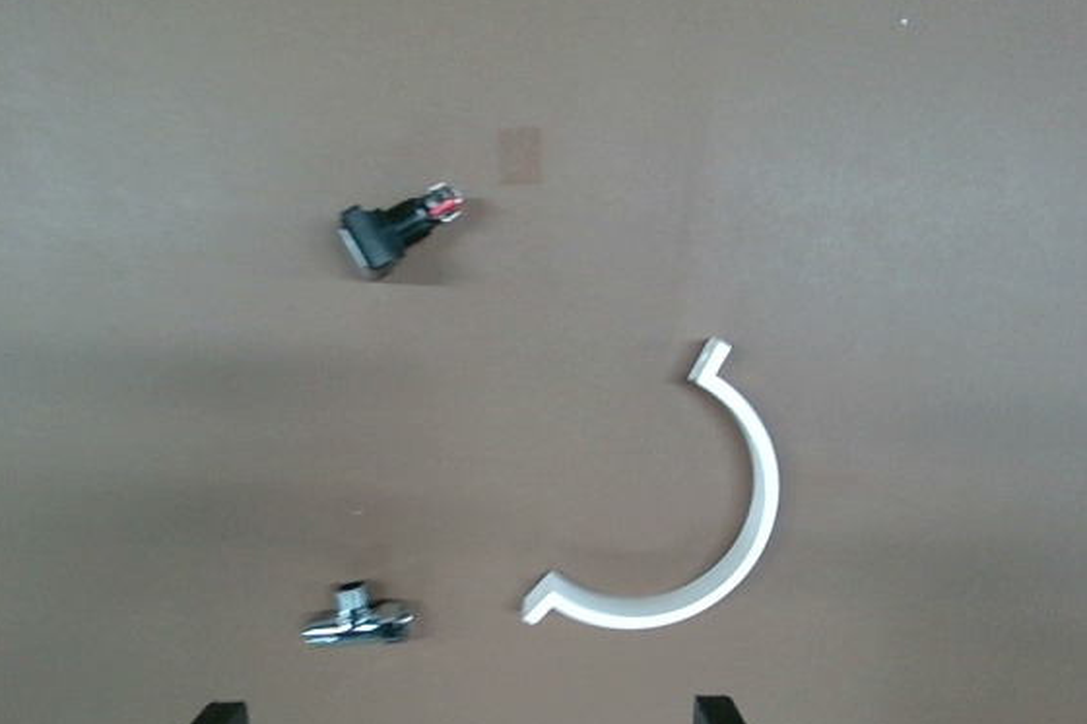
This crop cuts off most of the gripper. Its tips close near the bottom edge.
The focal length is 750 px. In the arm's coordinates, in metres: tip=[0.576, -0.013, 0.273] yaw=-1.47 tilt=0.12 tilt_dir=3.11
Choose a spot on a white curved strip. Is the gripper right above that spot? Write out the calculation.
White curved strip: pixel (558, 592)
Going straight down, the gripper lands at: (511, 441)
Offset right in the picture ≈ 0.025 m
Offset up in the picture ≈ -0.088 m
Picture right, in the arm's axes = (cos(yaw), sin(yaw)) = (cos(-1.47), sin(-1.47)) = (0.101, -0.995)
Picture up, in the arm's axes = (-sin(yaw), cos(yaw)) = (0.995, 0.101)
Move = offset right × picture right + offset up × picture up = 0.025 × (0.101, -0.995) + (-0.088) × (0.995, 0.101) = (-0.085, -0.034) m
New position = tip + move = (0.576, -0.013) + (-0.085, -0.034) = (0.491, -0.047) m
Length of the move = √((-0.085)² + (-0.034)²) = 0.092 m
Lined up (within 0.02 m)? 0.092 ≥ 0.02, so no
